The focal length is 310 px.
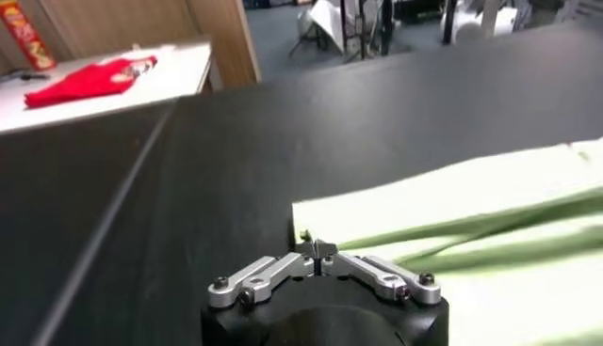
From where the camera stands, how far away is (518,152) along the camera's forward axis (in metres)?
0.318

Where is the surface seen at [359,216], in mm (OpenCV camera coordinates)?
(52, 39, 285)

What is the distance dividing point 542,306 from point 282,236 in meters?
0.216

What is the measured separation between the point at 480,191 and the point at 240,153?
11.57 inches

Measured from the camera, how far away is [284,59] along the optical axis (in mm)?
3250

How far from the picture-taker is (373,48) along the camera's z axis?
257.2 cm

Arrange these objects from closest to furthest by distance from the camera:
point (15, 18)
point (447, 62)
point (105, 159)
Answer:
1. point (105, 159)
2. point (447, 62)
3. point (15, 18)

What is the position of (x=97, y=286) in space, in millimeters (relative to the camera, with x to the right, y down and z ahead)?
(-195, 106, 291)

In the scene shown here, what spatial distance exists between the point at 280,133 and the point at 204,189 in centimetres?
14.0

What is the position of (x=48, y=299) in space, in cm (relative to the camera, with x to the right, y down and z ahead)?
(-23.9, 11.8, 28.9)

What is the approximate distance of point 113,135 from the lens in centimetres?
54.3

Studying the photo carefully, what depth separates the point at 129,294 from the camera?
27.8 centimetres

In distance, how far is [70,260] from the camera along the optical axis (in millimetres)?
323

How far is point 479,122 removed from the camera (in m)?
0.402

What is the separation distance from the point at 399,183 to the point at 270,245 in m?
0.141

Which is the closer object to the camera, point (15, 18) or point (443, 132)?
point (443, 132)

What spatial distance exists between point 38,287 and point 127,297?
108 mm

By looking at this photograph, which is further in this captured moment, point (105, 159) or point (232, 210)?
point (105, 159)

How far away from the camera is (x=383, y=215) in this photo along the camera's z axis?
27.8 centimetres

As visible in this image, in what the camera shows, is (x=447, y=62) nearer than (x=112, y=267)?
No

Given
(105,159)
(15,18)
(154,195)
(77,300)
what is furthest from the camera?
(15,18)

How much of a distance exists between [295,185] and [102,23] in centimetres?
125.8

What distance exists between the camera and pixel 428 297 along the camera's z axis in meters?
0.149
